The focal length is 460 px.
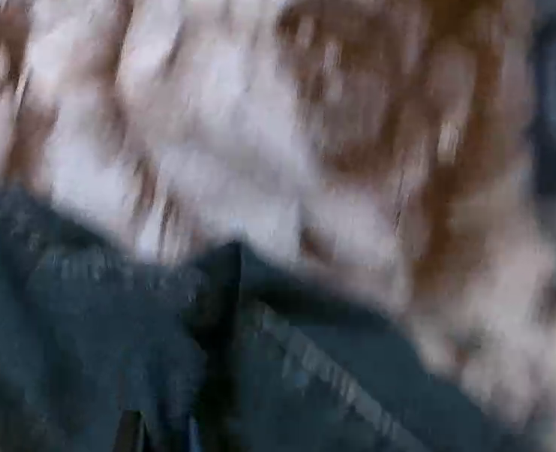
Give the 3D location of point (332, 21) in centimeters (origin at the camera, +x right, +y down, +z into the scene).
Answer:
(1.7, -5.5, 11.6)

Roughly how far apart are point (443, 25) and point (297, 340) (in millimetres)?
92

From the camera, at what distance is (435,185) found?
0.114 meters

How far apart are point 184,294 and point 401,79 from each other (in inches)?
3.30

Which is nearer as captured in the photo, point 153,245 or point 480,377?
point 480,377

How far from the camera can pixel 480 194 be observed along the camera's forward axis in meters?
0.109

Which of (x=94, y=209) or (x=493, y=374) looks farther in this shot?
(x=94, y=209)

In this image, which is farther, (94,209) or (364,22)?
(94,209)

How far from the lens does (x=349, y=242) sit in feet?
0.414

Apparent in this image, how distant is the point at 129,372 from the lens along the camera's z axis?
134mm

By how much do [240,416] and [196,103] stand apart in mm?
96

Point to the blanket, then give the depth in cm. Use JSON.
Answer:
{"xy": [243, 61], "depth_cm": 12.9}

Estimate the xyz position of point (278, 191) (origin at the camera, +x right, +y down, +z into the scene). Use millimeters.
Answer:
(0, -10, 133)

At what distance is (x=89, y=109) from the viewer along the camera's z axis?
15.7cm

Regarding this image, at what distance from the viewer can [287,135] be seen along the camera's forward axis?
0.422 feet

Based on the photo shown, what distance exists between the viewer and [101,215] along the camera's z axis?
0.530 ft

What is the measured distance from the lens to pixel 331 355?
0.121 meters

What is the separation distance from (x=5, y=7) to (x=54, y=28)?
0.135 feet
